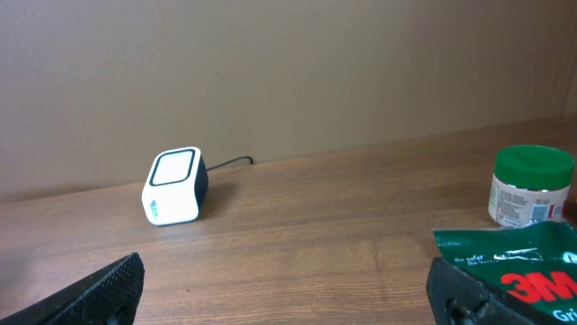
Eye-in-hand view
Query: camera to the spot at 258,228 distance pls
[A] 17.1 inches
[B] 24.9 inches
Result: A
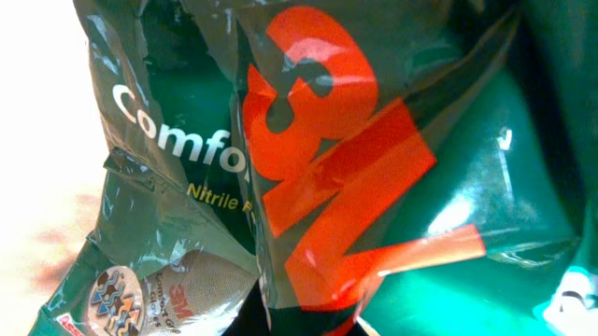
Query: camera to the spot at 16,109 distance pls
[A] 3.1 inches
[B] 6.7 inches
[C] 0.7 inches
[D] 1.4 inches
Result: B
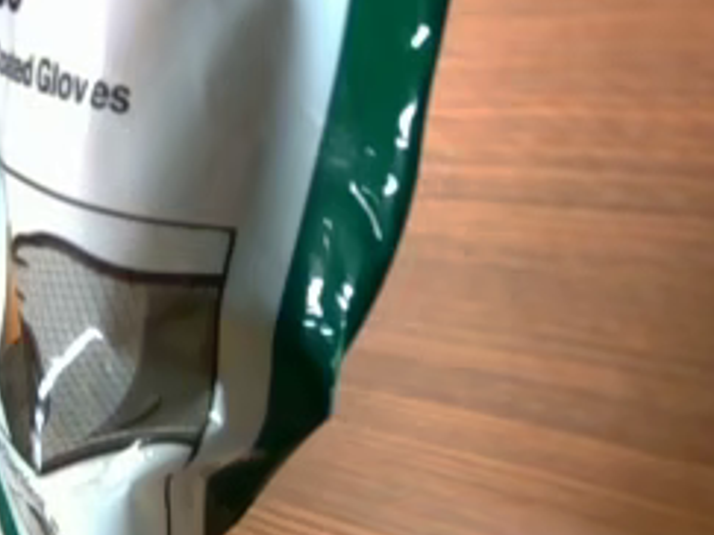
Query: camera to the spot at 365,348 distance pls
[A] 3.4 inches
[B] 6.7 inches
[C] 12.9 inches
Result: C
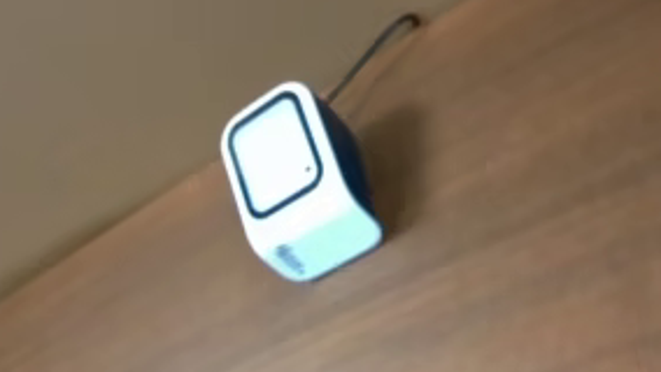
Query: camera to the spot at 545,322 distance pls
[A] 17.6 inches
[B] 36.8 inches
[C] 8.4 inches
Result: A
